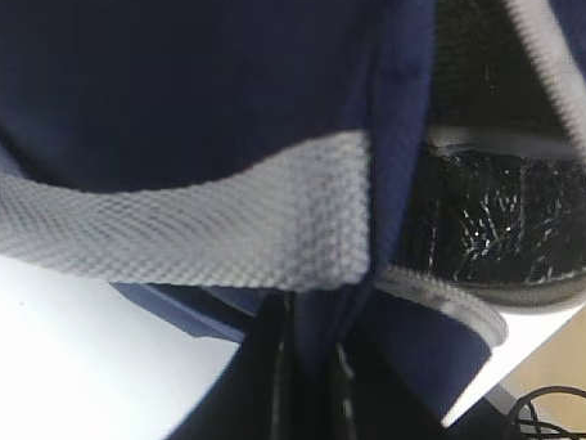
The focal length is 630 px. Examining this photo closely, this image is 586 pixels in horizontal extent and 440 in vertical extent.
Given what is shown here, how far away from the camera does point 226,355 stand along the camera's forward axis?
284mm

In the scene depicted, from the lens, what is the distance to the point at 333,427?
0.265ft

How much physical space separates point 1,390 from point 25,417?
0.014 metres

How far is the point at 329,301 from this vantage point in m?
0.103

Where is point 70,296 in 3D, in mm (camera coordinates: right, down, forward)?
(-88, 30, 254)

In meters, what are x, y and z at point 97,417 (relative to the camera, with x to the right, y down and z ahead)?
(-0.079, 0.079, 0.263)

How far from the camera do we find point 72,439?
26.0 centimetres

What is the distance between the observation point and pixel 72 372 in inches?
10.13

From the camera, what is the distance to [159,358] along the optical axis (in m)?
0.271

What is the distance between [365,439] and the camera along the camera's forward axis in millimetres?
75

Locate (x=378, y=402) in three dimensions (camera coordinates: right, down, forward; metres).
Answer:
(0.011, 0.023, 0.083)

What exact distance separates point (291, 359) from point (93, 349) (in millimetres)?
185

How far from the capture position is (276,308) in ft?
0.359

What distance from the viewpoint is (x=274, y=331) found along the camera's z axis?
0.102 metres
